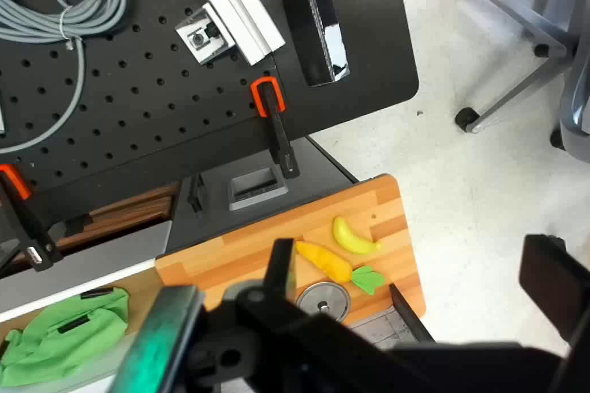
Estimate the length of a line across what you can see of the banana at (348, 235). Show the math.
Actual size ≈ 8.1 cm
Edge pixels: (332, 225), (372, 252)
Apparent size = √((372 - 332)² + (252 - 225)²) = 48 px
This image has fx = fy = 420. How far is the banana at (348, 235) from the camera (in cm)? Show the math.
Distance = focal length × actual size / apparent size = 420 × 8.1 / 48 = 70.9 cm
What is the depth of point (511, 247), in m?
1.511
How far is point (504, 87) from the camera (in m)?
1.304
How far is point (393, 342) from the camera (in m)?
0.718
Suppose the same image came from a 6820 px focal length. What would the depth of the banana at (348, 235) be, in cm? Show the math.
Distance = focal length × actual size / apparent size = 6820 × 8.1 / 48 = 1150.9 cm
